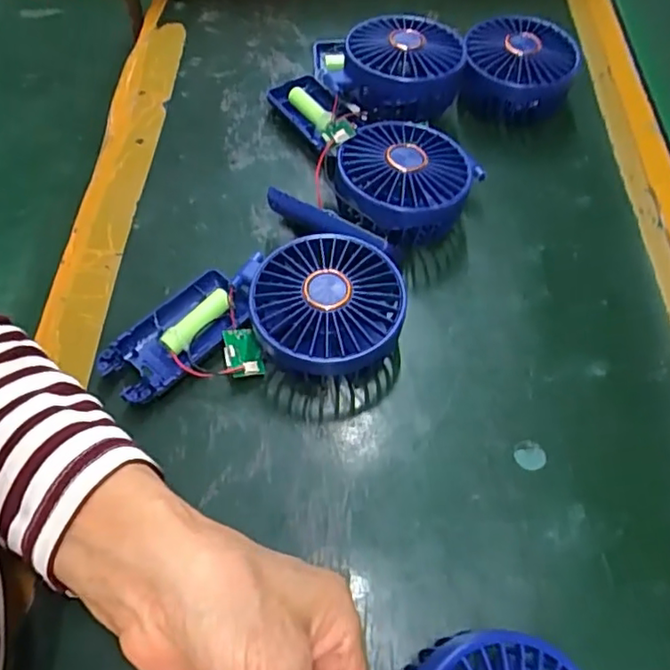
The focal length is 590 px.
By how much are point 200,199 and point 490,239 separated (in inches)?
8.22

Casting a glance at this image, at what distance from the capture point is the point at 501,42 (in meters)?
0.451

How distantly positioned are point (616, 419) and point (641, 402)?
20mm

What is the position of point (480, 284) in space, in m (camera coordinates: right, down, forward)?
(0.096, -0.033, 0.389)

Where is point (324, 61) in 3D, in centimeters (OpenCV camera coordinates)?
(-0.9, -22.9, 49.3)

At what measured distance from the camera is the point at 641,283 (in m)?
0.380

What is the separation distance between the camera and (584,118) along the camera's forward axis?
0.466 metres

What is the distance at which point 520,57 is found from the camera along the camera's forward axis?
443 millimetres

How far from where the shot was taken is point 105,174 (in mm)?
430

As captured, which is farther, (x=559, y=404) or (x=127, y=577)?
(x=559, y=404)

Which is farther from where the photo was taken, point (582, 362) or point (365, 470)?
point (582, 362)

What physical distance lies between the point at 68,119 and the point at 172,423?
148.7 cm

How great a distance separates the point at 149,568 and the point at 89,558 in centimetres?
2.7

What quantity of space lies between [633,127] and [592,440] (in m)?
0.280

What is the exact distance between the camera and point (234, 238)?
1.338 ft

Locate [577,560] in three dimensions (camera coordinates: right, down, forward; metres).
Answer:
(0.121, 0.112, 0.293)

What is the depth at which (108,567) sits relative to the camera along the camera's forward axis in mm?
208

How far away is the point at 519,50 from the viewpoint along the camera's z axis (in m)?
0.447

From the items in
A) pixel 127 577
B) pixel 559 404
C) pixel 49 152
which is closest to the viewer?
pixel 127 577

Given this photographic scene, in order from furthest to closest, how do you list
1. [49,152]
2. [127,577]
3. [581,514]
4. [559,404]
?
[49,152], [559,404], [581,514], [127,577]

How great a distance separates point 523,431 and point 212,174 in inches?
11.21

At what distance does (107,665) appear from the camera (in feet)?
0.878
